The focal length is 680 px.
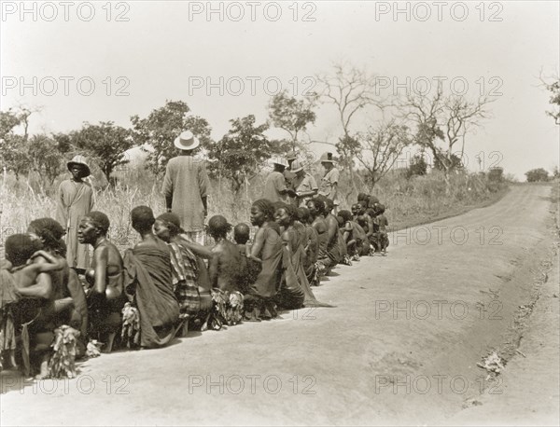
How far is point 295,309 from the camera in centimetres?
834

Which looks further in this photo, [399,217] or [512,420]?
[399,217]

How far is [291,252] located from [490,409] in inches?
138

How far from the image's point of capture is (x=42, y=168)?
77.6 feet

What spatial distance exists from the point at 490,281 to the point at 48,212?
7.74m

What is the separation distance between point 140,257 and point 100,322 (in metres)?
0.70

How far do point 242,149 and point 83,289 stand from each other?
15.8m

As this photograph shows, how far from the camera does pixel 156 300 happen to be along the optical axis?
6.21 m

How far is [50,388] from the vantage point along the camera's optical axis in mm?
4938

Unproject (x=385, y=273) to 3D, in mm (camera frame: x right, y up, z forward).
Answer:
(1776, -1018, 11461)

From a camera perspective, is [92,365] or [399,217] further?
[399,217]

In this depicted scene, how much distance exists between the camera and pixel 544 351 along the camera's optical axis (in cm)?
798

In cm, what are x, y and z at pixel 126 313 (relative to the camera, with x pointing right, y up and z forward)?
(-137, -89, 603)

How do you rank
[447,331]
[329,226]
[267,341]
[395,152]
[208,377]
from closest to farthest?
[208,377], [267,341], [447,331], [329,226], [395,152]

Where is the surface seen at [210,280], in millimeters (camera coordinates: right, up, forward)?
(-751, -721, 7320)

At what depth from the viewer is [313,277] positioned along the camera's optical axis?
9.95 metres

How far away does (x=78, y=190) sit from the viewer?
26.1 feet

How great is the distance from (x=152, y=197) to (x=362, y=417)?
944 centimetres

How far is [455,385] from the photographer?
657 cm

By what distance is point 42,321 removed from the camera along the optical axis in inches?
211

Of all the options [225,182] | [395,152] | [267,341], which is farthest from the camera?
[395,152]

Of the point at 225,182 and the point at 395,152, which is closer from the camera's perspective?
the point at 225,182

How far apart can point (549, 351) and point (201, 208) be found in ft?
15.1
